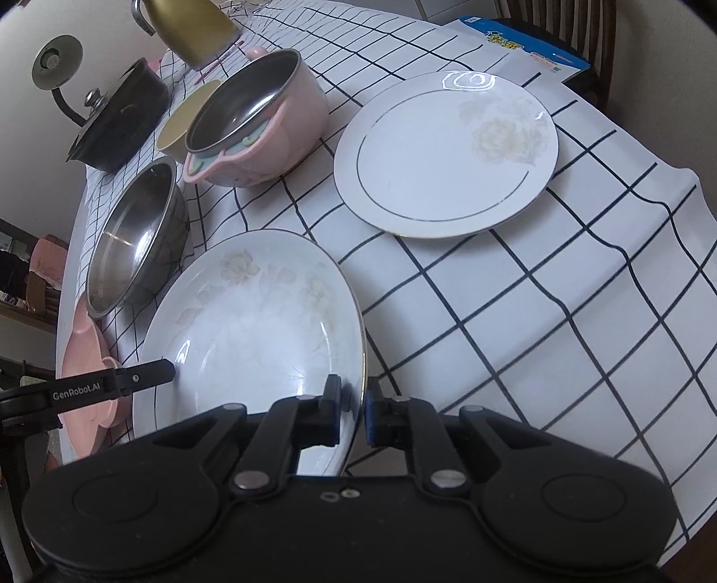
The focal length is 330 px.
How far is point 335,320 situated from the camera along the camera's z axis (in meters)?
0.161

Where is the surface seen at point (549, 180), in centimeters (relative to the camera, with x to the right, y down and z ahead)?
(11.3, -7.2, 15.7)

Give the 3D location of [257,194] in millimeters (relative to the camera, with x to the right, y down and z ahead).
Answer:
(-82, -97, 269)

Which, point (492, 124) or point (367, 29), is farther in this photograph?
point (367, 29)

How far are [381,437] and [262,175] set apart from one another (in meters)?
0.203

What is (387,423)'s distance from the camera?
9.2 centimetres

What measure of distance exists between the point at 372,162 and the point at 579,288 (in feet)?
0.520

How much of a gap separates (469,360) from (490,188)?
0.331 ft

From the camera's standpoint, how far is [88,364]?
35.6 centimetres

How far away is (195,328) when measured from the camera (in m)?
0.211

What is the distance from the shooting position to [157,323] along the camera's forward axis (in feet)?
0.699

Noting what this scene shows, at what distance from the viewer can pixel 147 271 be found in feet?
0.846

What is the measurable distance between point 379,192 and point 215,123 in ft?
0.604

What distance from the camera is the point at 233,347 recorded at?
198mm

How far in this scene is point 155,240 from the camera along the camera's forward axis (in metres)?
0.248

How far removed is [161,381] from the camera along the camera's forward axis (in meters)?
0.195

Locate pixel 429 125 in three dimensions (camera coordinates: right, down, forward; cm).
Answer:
(5.5, -12.8, 20.8)

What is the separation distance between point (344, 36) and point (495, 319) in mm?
372

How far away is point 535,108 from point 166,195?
365mm

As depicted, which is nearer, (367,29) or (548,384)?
(548,384)

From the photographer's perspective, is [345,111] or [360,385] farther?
[345,111]

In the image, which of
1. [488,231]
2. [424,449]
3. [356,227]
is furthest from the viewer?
[356,227]

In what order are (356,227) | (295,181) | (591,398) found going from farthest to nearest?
(295,181) > (356,227) > (591,398)
